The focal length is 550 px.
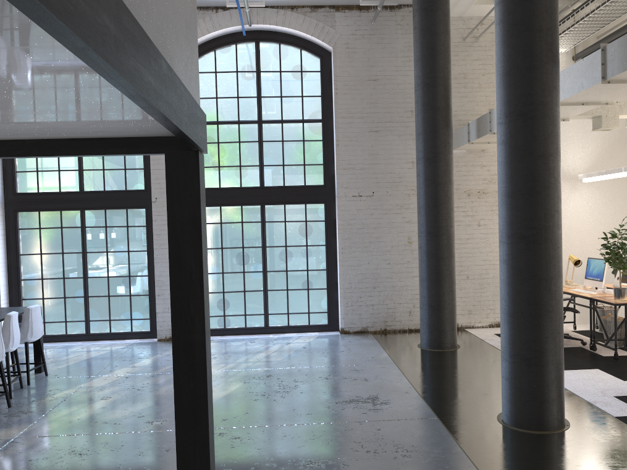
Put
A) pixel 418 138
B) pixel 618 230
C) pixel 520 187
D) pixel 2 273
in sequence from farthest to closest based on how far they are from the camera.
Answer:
pixel 2 273, pixel 418 138, pixel 618 230, pixel 520 187

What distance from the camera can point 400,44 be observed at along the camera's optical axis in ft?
29.8

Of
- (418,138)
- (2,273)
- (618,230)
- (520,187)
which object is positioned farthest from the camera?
(2,273)

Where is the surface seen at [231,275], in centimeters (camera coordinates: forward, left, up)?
(934, 139, -70)

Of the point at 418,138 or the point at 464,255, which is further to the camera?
the point at 464,255

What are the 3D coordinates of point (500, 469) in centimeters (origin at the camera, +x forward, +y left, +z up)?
(399, -137, -172)

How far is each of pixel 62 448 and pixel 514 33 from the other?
17.1ft

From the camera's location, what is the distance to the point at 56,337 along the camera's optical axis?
9.15 meters

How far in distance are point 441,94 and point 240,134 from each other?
3444 mm

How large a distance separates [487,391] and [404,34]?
597 cm

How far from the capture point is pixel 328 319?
9.38m

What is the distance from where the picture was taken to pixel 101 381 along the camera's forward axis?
6.64m

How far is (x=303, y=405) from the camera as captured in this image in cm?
555

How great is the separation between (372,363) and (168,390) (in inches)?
102

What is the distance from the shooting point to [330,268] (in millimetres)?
9353

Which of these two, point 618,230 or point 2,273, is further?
point 2,273

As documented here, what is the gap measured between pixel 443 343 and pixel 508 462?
145 inches

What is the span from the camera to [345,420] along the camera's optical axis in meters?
5.09

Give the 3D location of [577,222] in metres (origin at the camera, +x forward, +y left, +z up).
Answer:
(9.28, -4.47, 0.21)

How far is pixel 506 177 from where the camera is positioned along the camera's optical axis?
4781mm

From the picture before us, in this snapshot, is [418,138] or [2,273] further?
[2,273]

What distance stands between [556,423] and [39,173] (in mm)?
8444

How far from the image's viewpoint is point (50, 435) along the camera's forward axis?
4.94m
